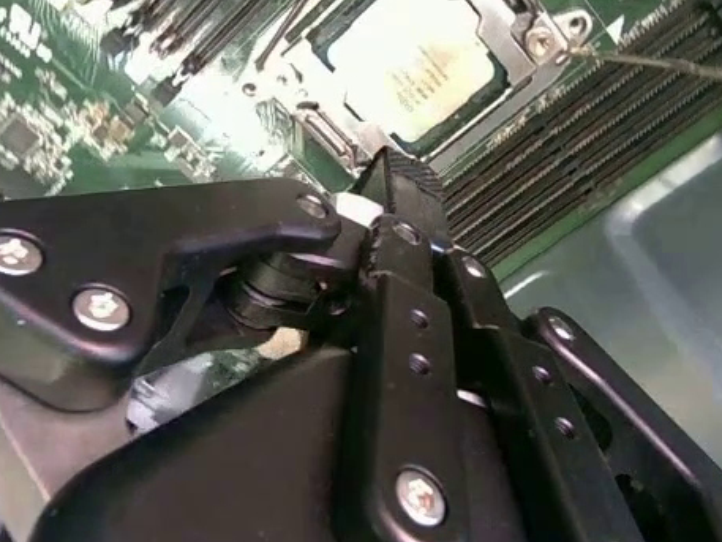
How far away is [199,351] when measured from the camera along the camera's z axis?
0.108 metres

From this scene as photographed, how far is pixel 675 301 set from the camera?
0.190 m

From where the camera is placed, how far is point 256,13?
0.197m

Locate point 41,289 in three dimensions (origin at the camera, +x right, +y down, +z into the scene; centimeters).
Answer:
(-3.6, 0.2, 7.0)

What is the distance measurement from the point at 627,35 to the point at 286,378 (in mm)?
179

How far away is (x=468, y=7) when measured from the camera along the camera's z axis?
19.1 centimetres

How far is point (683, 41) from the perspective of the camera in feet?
0.657

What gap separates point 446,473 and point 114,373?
3.8cm

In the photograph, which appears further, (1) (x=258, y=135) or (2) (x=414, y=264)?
(1) (x=258, y=135)

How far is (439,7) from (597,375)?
0.421ft

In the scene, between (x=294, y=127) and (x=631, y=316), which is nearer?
(x=631, y=316)

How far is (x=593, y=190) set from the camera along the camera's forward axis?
22.9 centimetres

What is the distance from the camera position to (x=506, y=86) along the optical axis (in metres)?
0.206

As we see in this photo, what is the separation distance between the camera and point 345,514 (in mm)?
66

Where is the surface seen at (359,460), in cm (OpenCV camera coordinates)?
(0.0, 2.0, 6.9)

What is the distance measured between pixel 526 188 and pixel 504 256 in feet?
0.096

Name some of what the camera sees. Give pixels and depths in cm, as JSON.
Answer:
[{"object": "silvery-white metal lid", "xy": [414, 62], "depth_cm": 19.9}]

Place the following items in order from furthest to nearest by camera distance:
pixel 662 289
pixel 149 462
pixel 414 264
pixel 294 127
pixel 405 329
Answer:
pixel 294 127 > pixel 662 289 > pixel 414 264 > pixel 405 329 > pixel 149 462
